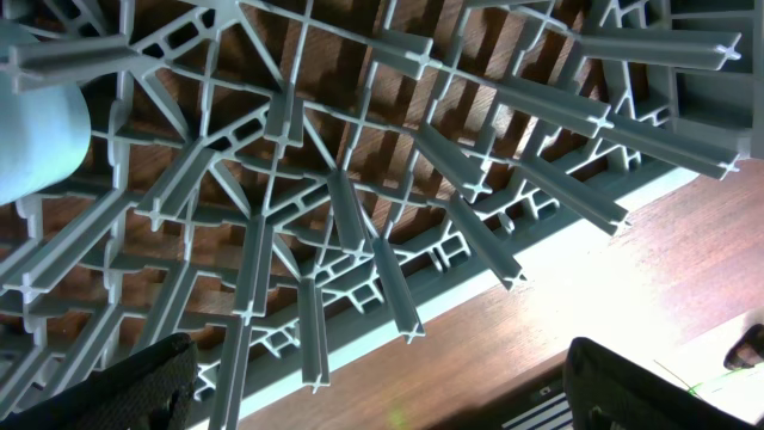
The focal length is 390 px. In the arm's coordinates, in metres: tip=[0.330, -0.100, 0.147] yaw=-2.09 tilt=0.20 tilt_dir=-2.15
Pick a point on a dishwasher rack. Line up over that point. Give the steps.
Dishwasher rack: at (334, 204)
Spot straight below the gripper: (339, 206)
Offset right in the picture ≈ -0.001 m
Offset up in the picture ≈ -0.005 m
Picture right, in the arm's axes = (cos(yaw), sin(yaw)) = (cos(-2.09), sin(-2.09)) = (-0.496, -0.868)
Picture up, in the arm's axes = (-sin(yaw), cos(yaw)) = (0.868, -0.496)
Move = offset right × picture right + offset up × picture up = -0.001 × (-0.496, -0.868) + (-0.005) × (0.868, -0.496) = (-0.004, 0.003) m
Goal = tip + move = (0.330, -0.100) + (-0.004, 0.003) = (0.326, -0.097) m
Distance to move = √((-0.004)² + 0.003²) = 0.005 m
Already lined up (within 0.02 m)? 0.005 < 0.02, so yes
